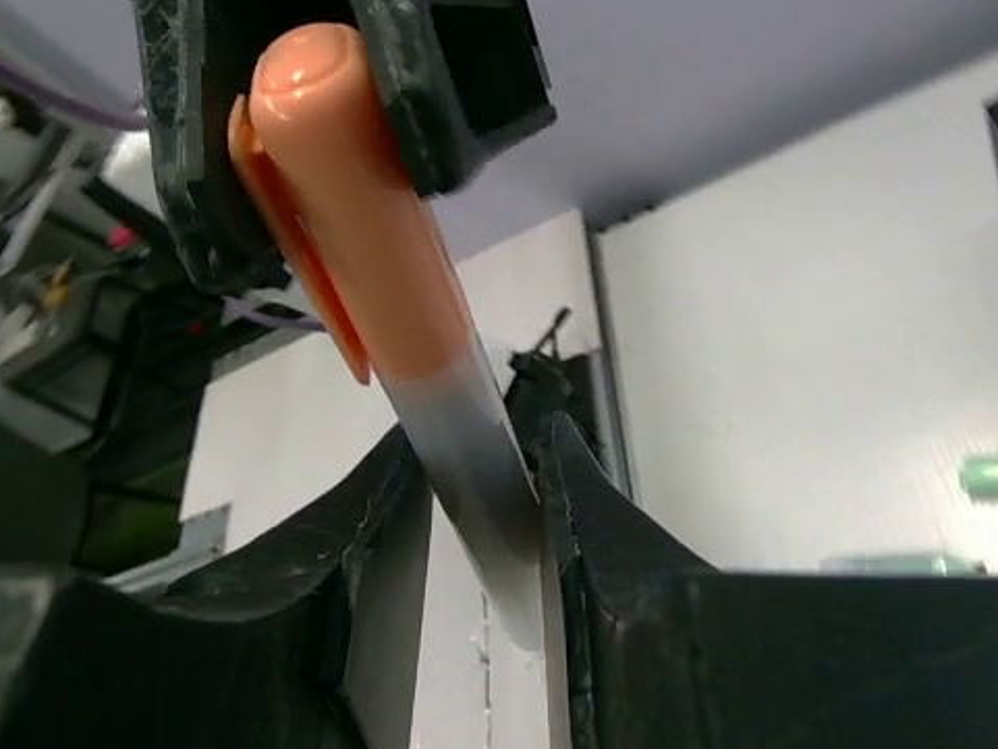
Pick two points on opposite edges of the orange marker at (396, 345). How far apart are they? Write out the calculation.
Real size ≈ 1.8 cm
Endpoints: (349, 365), (470, 316)
Apparent size = √((470 - 349)² + (365 - 316)²) = 131 px
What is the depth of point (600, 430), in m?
0.73
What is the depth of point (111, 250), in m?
2.64
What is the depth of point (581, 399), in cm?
76.6
